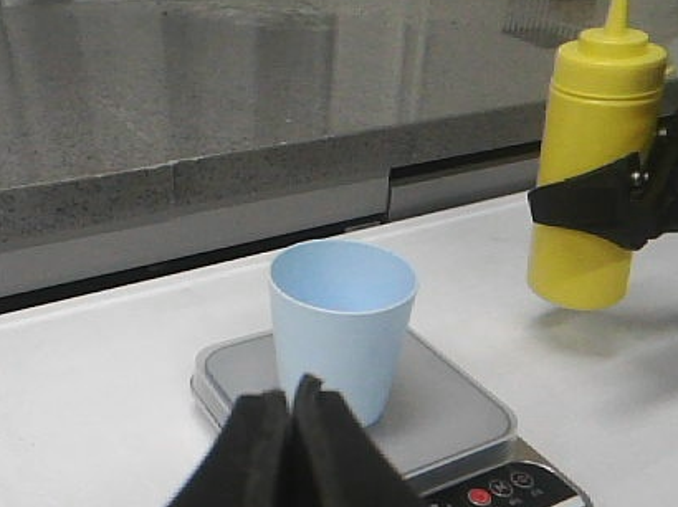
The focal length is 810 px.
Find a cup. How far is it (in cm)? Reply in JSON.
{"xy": [343, 294], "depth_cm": 44.9}
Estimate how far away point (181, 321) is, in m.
0.58
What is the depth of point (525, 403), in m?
0.52
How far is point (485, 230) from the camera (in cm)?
74.4
